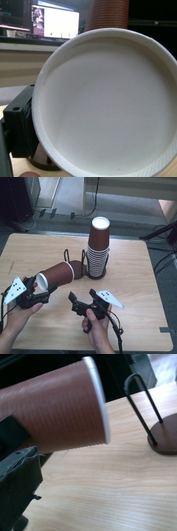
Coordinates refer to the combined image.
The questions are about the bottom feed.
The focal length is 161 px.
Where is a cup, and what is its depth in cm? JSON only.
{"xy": [46, 412], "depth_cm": 12.7}
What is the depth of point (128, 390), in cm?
24.6
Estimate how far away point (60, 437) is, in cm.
13.9
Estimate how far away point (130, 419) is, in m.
0.434
